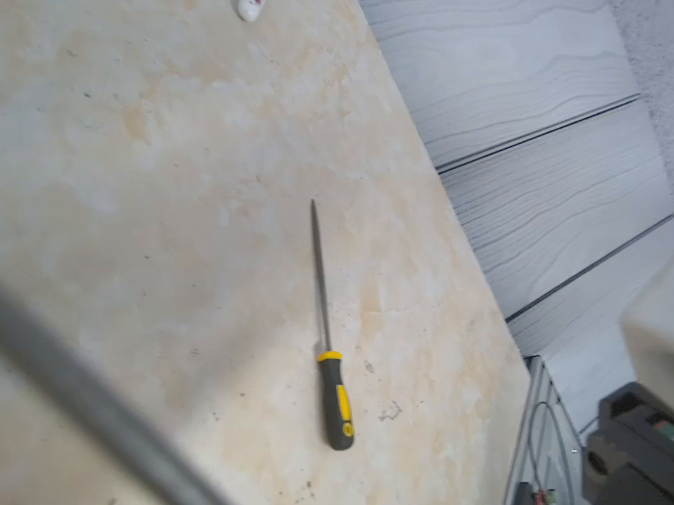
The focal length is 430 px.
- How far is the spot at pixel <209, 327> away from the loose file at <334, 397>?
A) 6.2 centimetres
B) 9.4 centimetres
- B)
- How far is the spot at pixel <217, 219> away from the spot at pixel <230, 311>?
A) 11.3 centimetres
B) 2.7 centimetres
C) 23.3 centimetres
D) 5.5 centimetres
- D)
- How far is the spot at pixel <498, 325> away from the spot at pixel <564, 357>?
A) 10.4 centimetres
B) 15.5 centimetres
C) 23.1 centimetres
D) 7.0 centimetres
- B)
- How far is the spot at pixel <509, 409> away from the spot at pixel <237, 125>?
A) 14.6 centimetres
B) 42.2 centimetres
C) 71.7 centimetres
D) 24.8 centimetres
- B)
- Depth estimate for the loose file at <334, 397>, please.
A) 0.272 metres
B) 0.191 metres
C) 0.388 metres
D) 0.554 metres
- A)
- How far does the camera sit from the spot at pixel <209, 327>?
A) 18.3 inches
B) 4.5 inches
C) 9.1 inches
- C)
